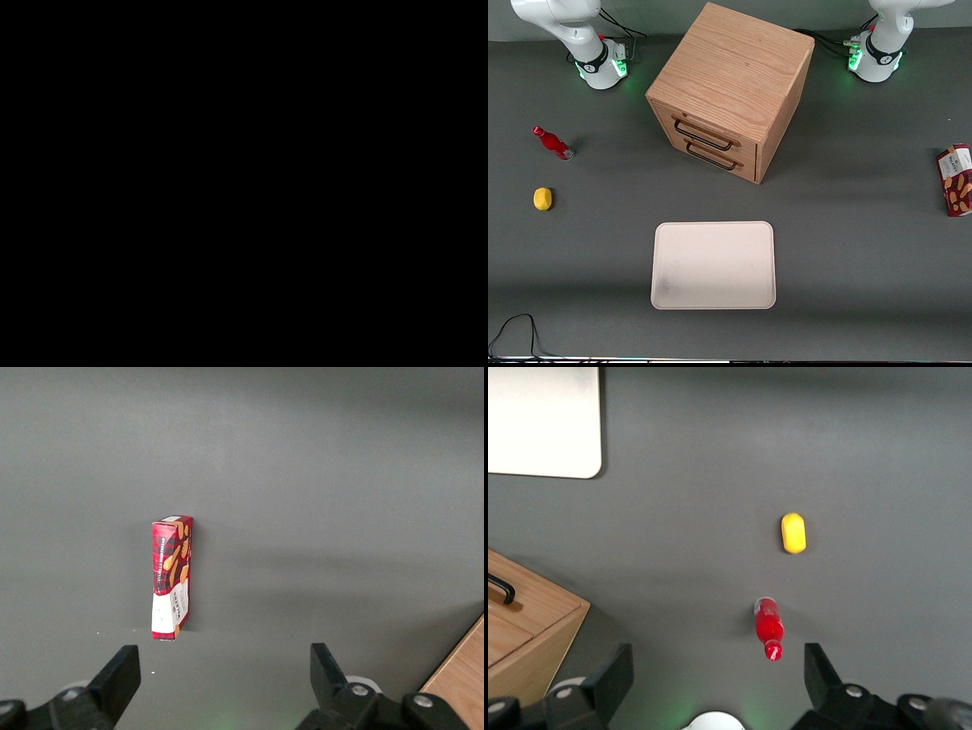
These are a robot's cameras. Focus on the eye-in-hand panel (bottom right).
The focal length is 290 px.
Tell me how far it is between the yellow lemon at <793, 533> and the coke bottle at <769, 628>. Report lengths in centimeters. 19.0 centimeters.
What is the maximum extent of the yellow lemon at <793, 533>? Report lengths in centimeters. 8.6 centimeters.
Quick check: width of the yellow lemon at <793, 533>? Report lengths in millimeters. 46 millimeters.
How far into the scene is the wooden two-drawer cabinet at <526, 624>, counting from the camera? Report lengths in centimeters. 50.2 centimeters.
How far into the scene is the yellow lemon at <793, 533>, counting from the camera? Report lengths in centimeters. 57.5 centimeters.
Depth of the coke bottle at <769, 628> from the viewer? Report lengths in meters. 0.523 meters.
